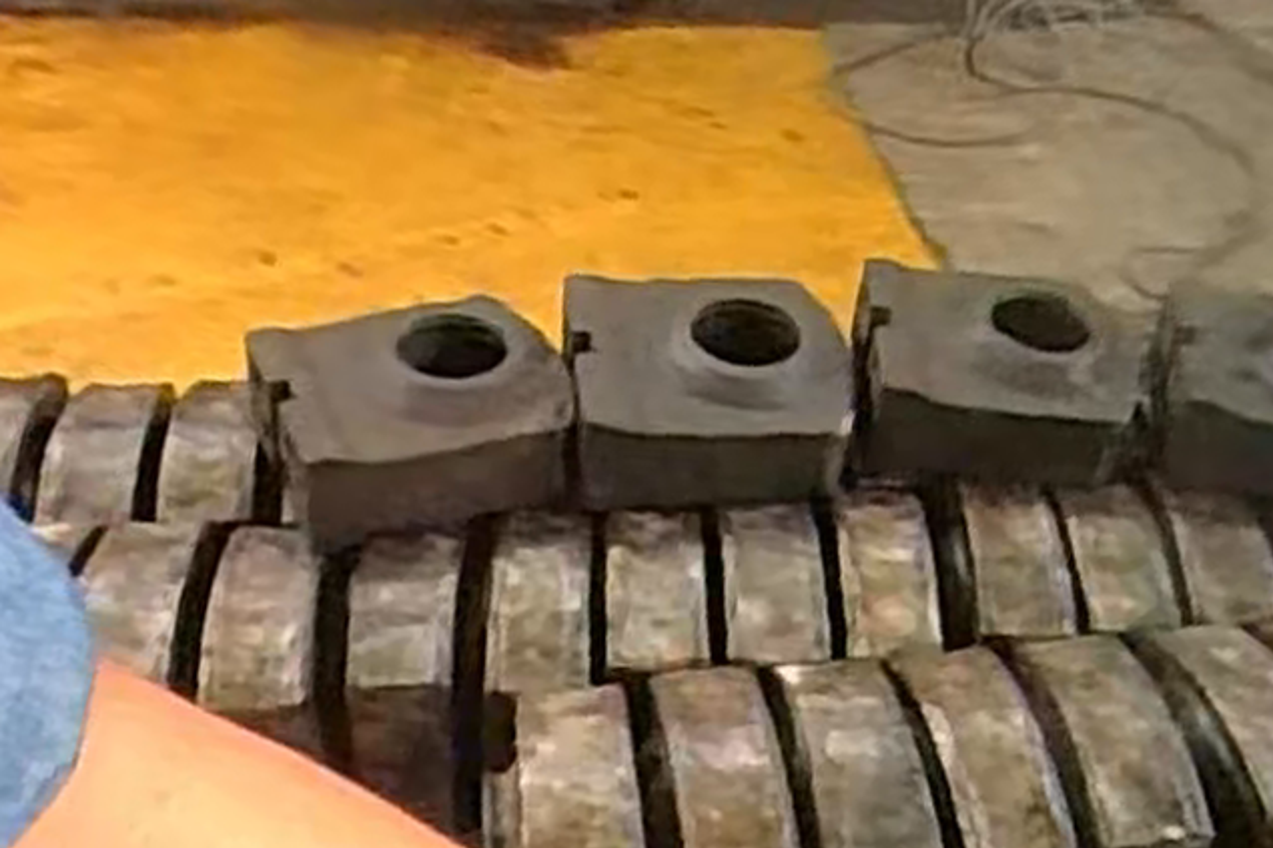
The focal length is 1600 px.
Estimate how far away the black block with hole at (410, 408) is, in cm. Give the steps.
Endpoints: (266, 445), (573, 390)
Actual size: about 20.6 cm
Size in the image = sqrt((573 - 266)^2 + (445 - 390)^2) = 312 px
Distance = focal length * actual size / size in the image = 1600 * 20.6 / 312 = 105.6 cm
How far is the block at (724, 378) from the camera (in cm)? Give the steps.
Endpoints: (574, 393), (852, 393)
Actual size: about 19.2 cm
Size in the image = 852 - 574 = 278 px
Distance = focal length * actual size / size in the image = 1600 * 19.2 / 278 = 110.5 cm
